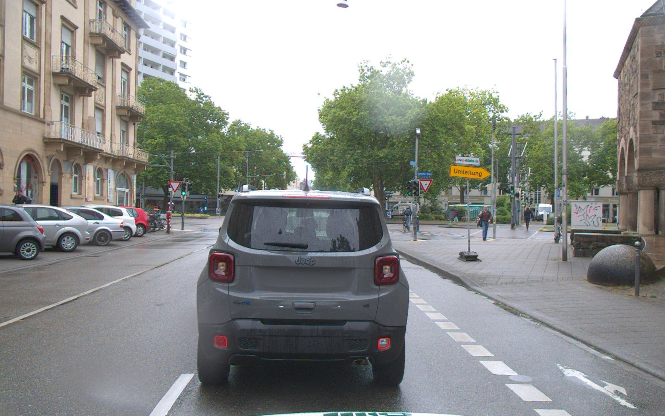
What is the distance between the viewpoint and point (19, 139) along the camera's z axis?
88.9 ft

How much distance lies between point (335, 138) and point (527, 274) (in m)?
64.8

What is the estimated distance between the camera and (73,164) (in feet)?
110

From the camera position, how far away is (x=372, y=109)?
7223 centimetres

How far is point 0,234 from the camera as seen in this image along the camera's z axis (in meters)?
15.8

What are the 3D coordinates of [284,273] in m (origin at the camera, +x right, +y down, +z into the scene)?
(-0.41, 0.51, 4.34)

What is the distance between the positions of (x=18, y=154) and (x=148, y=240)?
7.48m

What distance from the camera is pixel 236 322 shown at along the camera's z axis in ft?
14.3

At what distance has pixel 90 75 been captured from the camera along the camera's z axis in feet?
111

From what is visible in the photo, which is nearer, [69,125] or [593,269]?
[593,269]

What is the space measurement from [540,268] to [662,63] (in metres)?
7.31

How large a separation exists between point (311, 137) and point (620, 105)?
57.5 metres

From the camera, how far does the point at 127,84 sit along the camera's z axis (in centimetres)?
4360

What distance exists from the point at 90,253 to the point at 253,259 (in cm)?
1719

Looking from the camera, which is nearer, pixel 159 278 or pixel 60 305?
pixel 60 305

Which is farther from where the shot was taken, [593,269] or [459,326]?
[593,269]

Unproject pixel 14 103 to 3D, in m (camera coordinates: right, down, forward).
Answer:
(-15.48, -4.61, 26.77)

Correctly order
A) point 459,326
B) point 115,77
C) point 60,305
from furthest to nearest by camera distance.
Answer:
1. point 115,77
2. point 60,305
3. point 459,326

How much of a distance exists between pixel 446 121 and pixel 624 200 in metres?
51.2

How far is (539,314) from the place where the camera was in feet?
27.9

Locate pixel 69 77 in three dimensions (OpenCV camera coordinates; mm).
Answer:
(-14778, -6667, 30791)

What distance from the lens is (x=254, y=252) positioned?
432cm

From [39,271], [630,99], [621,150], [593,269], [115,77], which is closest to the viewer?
[593,269]
